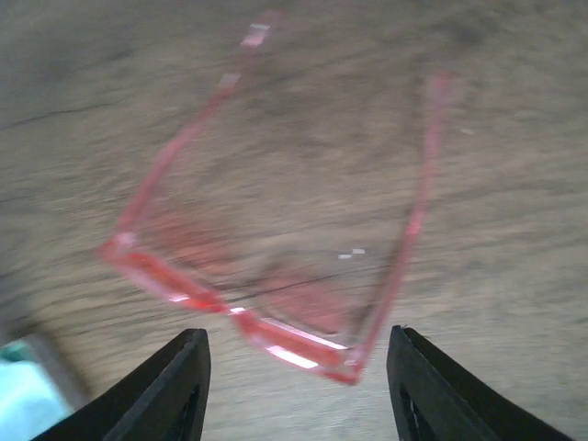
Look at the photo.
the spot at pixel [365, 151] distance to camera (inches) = 7.4
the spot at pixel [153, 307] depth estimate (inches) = 8.8
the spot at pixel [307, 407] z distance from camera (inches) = 8.3
